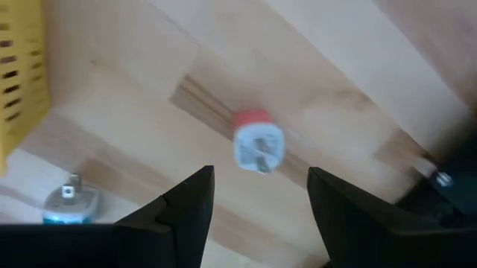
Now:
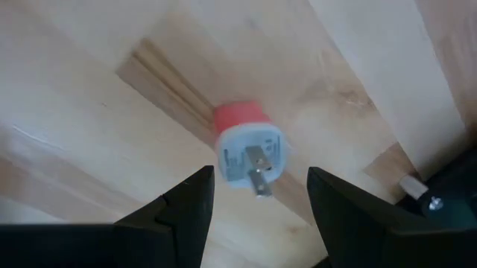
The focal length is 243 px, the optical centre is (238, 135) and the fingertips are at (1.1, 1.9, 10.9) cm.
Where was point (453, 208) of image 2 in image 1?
[466, 184]
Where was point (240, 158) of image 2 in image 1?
[249, 148]
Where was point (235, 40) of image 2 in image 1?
[248, 67]
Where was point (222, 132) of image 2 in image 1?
[236, 131]
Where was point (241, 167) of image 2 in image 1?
[251, 154]
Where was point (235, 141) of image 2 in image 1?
[246, 137]
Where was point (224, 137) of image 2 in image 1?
[238, 134]
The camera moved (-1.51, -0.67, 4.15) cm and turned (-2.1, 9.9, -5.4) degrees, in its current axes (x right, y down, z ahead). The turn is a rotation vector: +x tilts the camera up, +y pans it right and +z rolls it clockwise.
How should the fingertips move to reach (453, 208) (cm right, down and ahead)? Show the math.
Same point in image 1: (466, 184)
Lens distortion: small
Corrected for the turn = (466, 184) rotated by (2.1, -9.9, 5.4) degrees = (392, 186)
Parallax in x = 392 − 453 = -61 px
Pixels from centre = 392 − 238 = 154 px
Depth = (focal length × move right − pixels from centre × move ahead) ÷ parallax = (243 × (-1.51) − 154 × 4.15) ÷ (-61) = (-366.93 − 639.1) ÷ (-61) = -1006.03 ÷ (-61) = 16.5 cm
Right of the camera ≈ 14.8 cm
Down from the camera ≈ 5.0 cm
Offset = (right, down, depth) − fingertips = (14.8, 5.0, 16.5) − (1.1, 1.9, 10.9) = (13.7, 3.1, 5.6) cm
Would closing now pinch that exact spot? no
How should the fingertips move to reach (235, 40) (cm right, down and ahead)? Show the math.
Same point in image 1: (248, 67)
Lens distortion: small
Corrected for the turn = (248, 67) rotated by (2.1, -9.9, 5.4) degrees = (213, 56)
Parallax in x = 213 − 235 = -22 px
Pixels from centre = 213 − 238 = -25 px
Depth = (focal length × move right − pixels from centre × move ahead) ÷ parallax = (243 × (-1.51) − (-25) × 4.15) ÷ (-22) = (-366.93 − (-103.75)) ÷ (-22) = -263.18 ÷ (-22) = 12.0 cm
Right of the camera = (x − centre x) × depth ÷ focal length = (235 − 238) × 12.0 ÷ 243 = -0.1 cm
Down from the camera = (y − centre y) × depth ÷ focal length = (40 − 135) × 12.0 ÷ 243 = -4.7 cm
Offset = (right, down, depth) − fingertips = (-0.1, -4.7, 12.0) − (1.1, 1.9, 10.9) = (-1.2, -6.6, 1.1) cm
Would closing now pinch that exact spot? no
